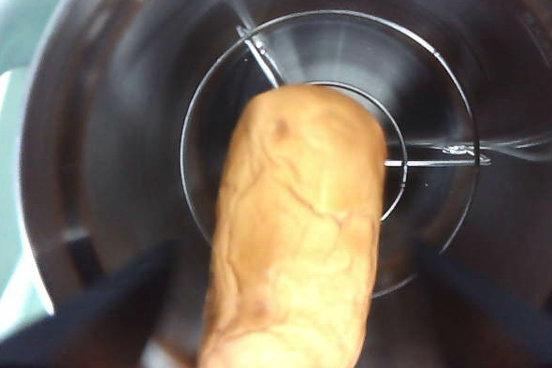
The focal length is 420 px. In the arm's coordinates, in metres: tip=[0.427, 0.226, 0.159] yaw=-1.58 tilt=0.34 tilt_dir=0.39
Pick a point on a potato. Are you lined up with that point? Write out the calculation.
Potato: pixel (299, 237)
Where the gripper would land: (296, 252)
Error right in the image ≈ 0.003 m
Error up in the image ≈ 0.009 m
Image right, in the arm's axes = (cos(yaw), sin(yaw)) = (cos(-1.58), sin(-1.58)) = (-0.009, -1.000)
Image up, in the arm's axes = (-sin(yaw), cos(yaw)) = (1.000, -0.009)
Move = error right · image right + error up · image up = 0.003 · (-0.009, -1.000) + 0.009 · (1.000, -0.009) = (0.009, -0.003) m
Target = tip + move = (0.427, 0.226) + (0.009, -0.003) = (0.436, 0.223) m
Distance to move = √(0.009² + (-0.003)²) = 0.009 m
Lined up (within 0.02 m)? 0.009 < 0.02, so yes
